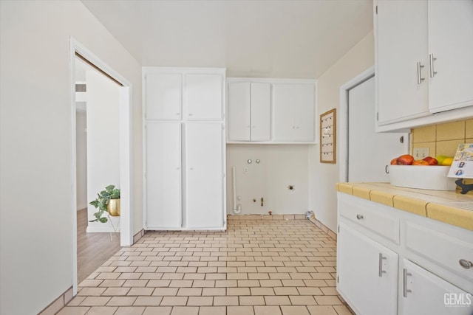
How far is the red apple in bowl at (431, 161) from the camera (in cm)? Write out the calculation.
Opposite edges: (422, 160), (437, 160)
Actual size ~ 9.3 cm
Size in pixels = 437 - 422 = 15 px
Focal length ~ 240 px
Depth = focal length * actual size / size in pixels = 240 * 9.3 / 15 = 148.8 cm
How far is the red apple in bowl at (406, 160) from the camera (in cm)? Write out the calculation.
Opposite edges: (396, 160), (413, 159)
Actual size ~ 11.9 cm
Size in pixels = sqrt((413 - 396)**2 + (160 - 159)**2) = 17 px
Depth = focal length * actual size / size in pixels = 240 * 11.9 / 17 = 168.0 cm
